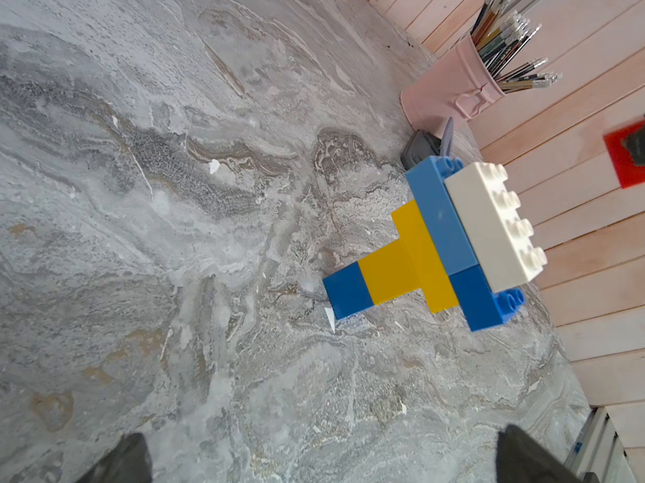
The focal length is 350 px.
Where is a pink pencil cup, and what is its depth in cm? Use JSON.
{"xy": [456, 89], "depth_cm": 45.5}
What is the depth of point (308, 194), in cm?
29.7
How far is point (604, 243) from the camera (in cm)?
61.8
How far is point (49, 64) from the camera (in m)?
0.19
